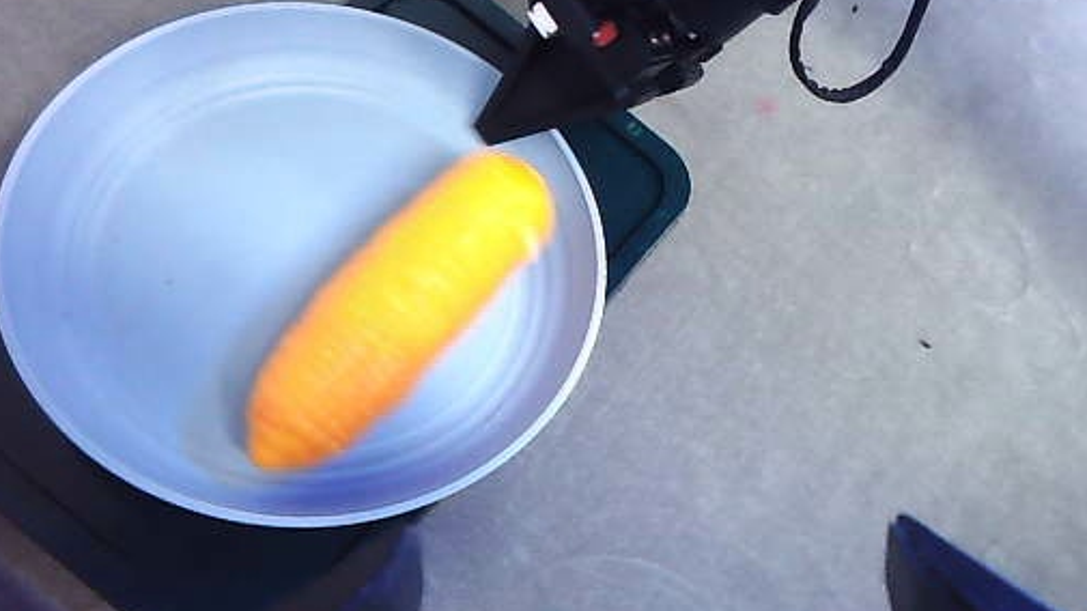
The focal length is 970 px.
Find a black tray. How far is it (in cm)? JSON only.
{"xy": [190, 575], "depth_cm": 31.4}
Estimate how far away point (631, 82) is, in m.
0.35
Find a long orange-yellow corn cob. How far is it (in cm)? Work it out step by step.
Pixel: (379, 321)
Edge pixels: (253, 460), (526, 164)
Apparent size = sqrt((526 - 253)**2 + (460 - 164)**2) = 403 px
Actual size ~ 14.2 cm
Depth = focal length * actual size / apparent size = 970 * 14.2 / 403 = 34.2 cm
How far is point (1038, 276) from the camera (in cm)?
47.7
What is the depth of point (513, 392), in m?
0.36
